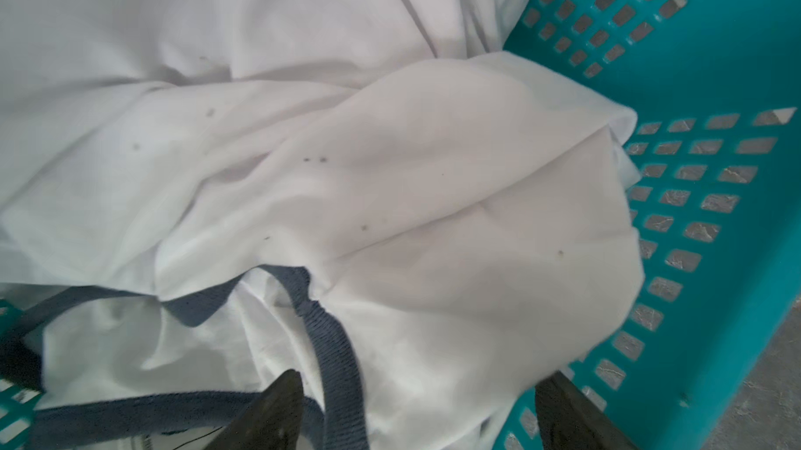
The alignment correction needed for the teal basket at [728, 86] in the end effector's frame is 11 centimetres to the right and 8 centimetres up.
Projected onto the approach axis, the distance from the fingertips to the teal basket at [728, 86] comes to 5 centimetres.
